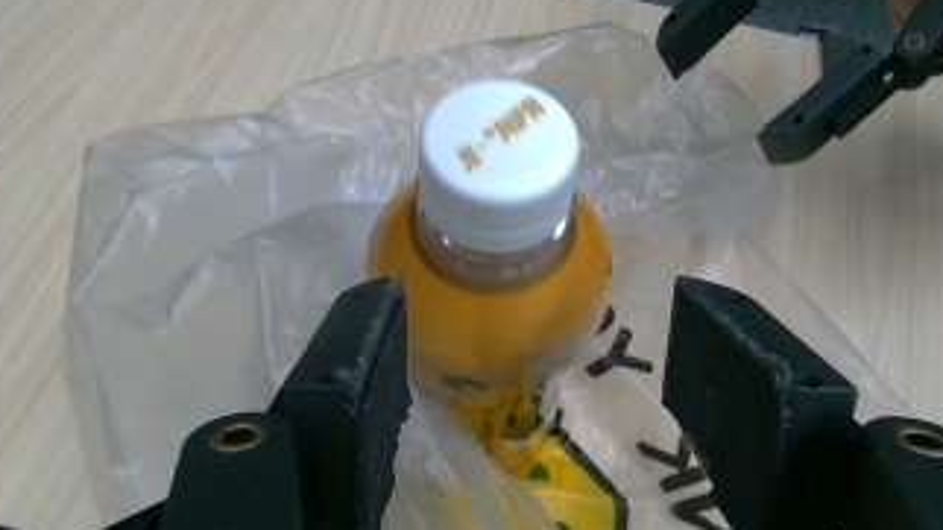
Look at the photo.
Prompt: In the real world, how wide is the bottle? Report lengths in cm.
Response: About 5.5 centimeters.

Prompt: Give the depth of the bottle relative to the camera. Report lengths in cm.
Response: About 11.9 centimeters.

